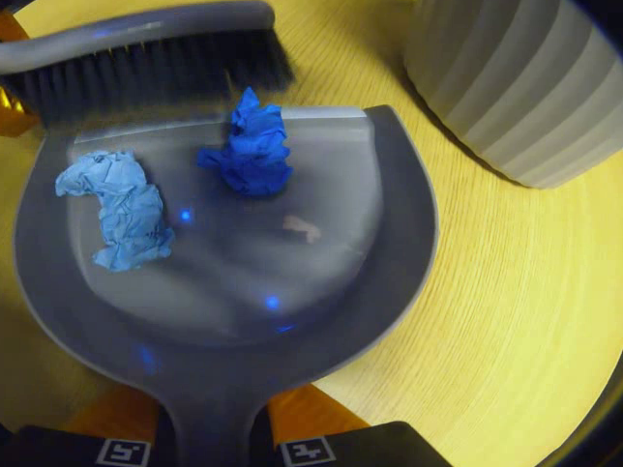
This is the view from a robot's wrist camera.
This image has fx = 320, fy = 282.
From the camera, how far is pixel (27,212)?
(1) 104 millimetres
(2) 73 millimetres
1
How far is pixel (281,145) from me, looking through this camera?
(1) 152 millimetres
(2) 223 millimetres
(3) 325 millimetres
1
Which has the lower depth value, pixel (339,121) or pixel (344,33)?
(1) pixel (339,121)
(2) pixel (344,33)
1
Would you say pixel (281,134) lies more than 70 millimetres from where the camera is?
(1) No
(2) Yes
2
Tell me the distance from the viewpoint to pixel (29,382).
(1) 410 millimetres
(2) 206 millimetres
(3) 104 millimetres
3
From this vantage point, how far off is pixel (170,178)?
(1) 147 millimetres
(2) 243 millimetres
1
how far pixel (170,178) from pixel (29,382)
(1) 424 millimetres
(2) 167 millimetres
(3) 266 millimetres
(4) 676 millimetres
2
How far is it from pixel (339,121) over to pixel (344,33)?
(1) 125 millimetres
(2) 269 millimetres
(3) 577 millimetres
(4) 1239 millimetres
1
